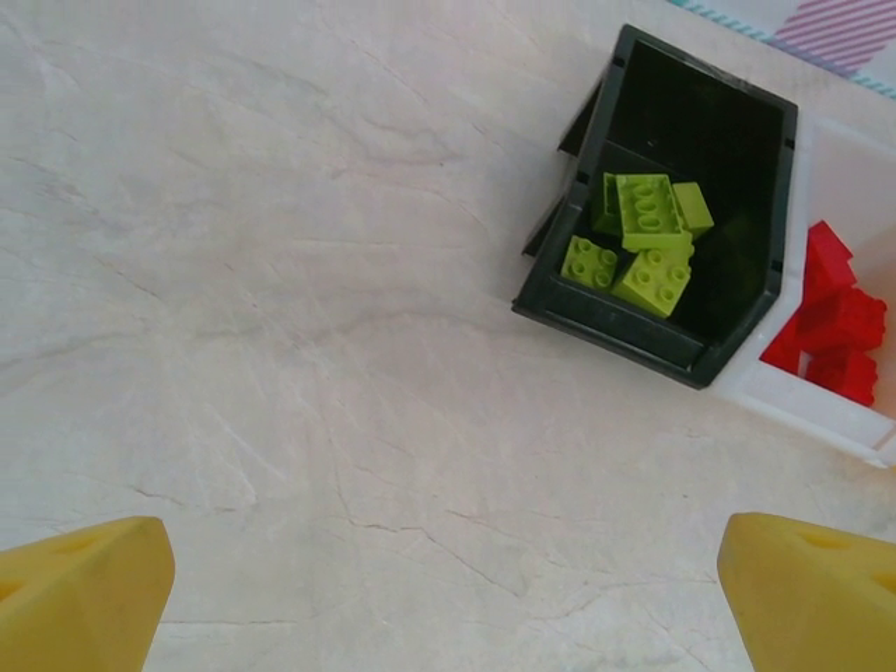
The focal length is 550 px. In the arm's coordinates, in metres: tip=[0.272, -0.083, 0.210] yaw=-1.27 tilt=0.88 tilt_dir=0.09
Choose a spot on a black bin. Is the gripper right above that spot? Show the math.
Black bin: at (664, 112)
Spot straight below the gripper: (344, 559)
Gap right in the picture ≈ 0.182 m
Gap up in the picture ≈ 0.267 m
Picture right, in the arm's axes = (cos(yaw), sin(yaw)) = (cos(-1.27), sin(-1.27)) = (0.296, -0.955)
Picture up, in the arm's axes = (-sin(yaw), cos(yaw)) = (0.955, 0.296)
Move = gap right * picture right + gap up * picture up = 0.182 * (0.296, -0.955) + 0.267 * (0.955, 0.296) = (0.309, -0.095) m
Target = tip + move = (0.272, -0.083) + (0.309, -0.095) = (0.581, -0.178) m
Length of the move = sqrt(0.309^2 + (-0.095)^2) = 0.323 m
Lined up (within 0.02 m)? 0.323 >= 0.02, so no
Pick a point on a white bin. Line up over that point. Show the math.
White bin: at (844, 174)
Spot straight below the gripper: (344, 559)
Gap right in the picture ≈ 0.295 m
Gap up in the picture ≈ 0.227 m
Picture right, in the arm's axes = (cos(yaw), sin(yaw)) = (cos(-1.27), sin(-1.27)) = (0.296, -0.955)
Picture up, in the arm's axes = (-sin(yaw), cos(yaw)) = (0.955, 0.296)
Move = gap right * picture right + gap up * picture up = 0.295 * (0.296, -0.955) + 0.227 * (0.955, 0.296) = (0.304, -0.215) m
Target = tip + move = (0.272, -0.083) + (0.304, -0.215) = (0.576, -0.298) m
Length of the move = sqrt(0.304^2 + (-0.215)^2) = 0.372 m
Lined up before moving (within 0.02 m)? 0.372 >= 0.02, so no
